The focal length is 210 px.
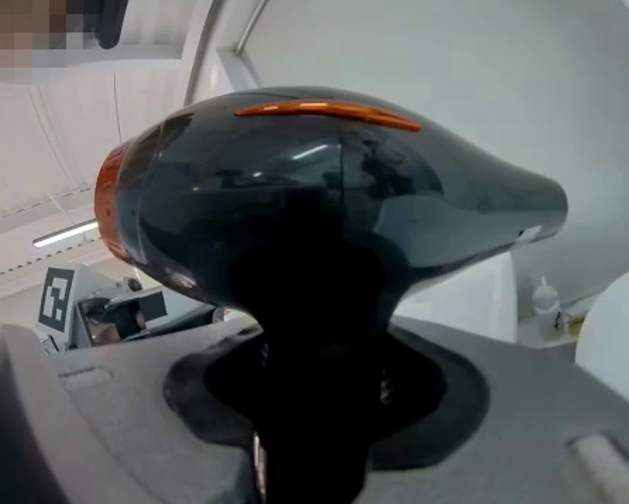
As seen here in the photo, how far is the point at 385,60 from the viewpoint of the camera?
1.953ft

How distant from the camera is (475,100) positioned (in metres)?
0.48

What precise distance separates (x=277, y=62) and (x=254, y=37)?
0.37 meters

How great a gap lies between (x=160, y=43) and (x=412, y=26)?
5.956ft

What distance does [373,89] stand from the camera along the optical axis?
686 millimetres

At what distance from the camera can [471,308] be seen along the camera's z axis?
1.554 feet

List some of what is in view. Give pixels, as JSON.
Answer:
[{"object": "dryer", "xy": [332, 208]}]

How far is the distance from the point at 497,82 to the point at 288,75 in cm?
101.5

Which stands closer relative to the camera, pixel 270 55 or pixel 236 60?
pixel 270 55

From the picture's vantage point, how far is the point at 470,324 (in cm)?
43.6

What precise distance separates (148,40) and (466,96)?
2.09 meters

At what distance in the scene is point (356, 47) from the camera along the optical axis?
63.8cm

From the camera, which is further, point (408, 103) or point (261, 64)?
point (261, 64)

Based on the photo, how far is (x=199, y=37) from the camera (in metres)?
0.93

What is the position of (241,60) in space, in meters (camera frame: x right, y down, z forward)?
(-0.542, -1.343, 1.102)

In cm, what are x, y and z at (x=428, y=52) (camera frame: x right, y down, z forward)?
(40.6, -67.8, 48.9)

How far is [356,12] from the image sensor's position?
54.8 centimetres

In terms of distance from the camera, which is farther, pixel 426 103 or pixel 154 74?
pixel 154 74
